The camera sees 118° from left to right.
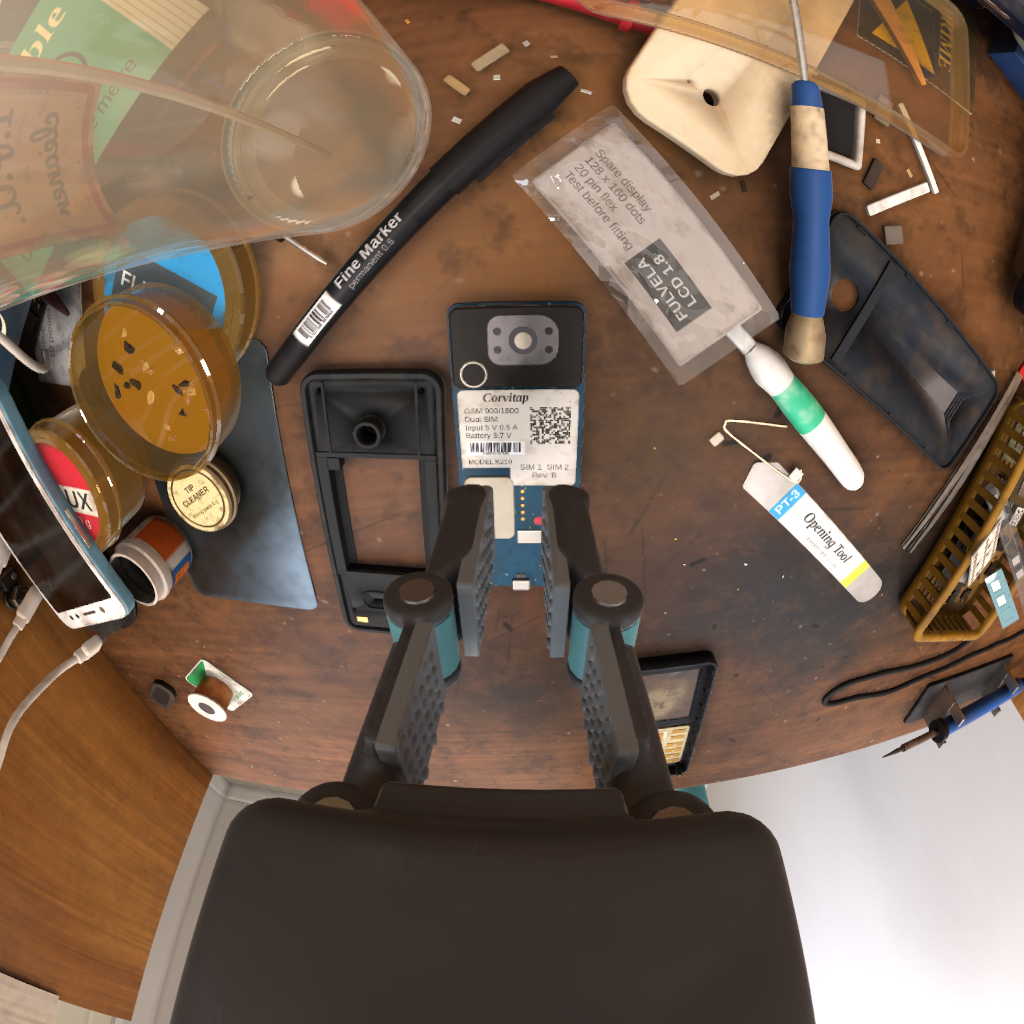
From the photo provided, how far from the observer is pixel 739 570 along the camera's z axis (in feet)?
0.659

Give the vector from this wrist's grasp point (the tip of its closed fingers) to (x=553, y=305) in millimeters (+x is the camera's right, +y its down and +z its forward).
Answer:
(11, -73, 6)

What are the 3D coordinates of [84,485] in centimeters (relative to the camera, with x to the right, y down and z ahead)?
(-17.4, -1.1, 15.0)

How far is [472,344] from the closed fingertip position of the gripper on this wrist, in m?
0.066

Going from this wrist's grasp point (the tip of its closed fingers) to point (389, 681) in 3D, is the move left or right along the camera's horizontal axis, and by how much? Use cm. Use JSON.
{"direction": "left", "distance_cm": 2.3}

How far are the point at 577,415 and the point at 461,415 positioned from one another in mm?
39

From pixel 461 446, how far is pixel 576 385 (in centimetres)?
4.5

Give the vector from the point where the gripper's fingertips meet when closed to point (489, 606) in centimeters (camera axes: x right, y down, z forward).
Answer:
(-1.1, 3.1, 7.9)

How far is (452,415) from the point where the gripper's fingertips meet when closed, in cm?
5.8

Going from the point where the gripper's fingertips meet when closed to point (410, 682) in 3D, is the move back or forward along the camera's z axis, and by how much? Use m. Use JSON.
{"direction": "back", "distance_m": 0.053}

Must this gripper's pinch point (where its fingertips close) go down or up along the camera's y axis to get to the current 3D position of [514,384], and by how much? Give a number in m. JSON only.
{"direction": "up", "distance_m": 0.051}

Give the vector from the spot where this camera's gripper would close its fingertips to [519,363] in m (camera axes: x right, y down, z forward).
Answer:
(0.001, -0.057, 0.016)

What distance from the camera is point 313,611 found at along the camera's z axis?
22.3 cm

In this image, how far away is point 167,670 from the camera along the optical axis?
26.6 cm

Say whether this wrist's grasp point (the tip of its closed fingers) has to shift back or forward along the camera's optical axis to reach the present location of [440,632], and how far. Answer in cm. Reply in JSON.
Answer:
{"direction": "back", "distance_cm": 3.5}

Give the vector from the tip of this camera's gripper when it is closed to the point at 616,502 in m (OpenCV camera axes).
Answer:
(0.038, -0.014, 0.049)

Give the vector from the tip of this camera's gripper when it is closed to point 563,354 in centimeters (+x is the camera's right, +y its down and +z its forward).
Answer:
(1.5, -6.0, 1.4)

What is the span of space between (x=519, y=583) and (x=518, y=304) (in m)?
0.109

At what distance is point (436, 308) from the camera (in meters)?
0.148

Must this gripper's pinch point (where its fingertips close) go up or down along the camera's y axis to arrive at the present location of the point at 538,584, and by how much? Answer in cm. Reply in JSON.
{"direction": "down", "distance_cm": 2.0}
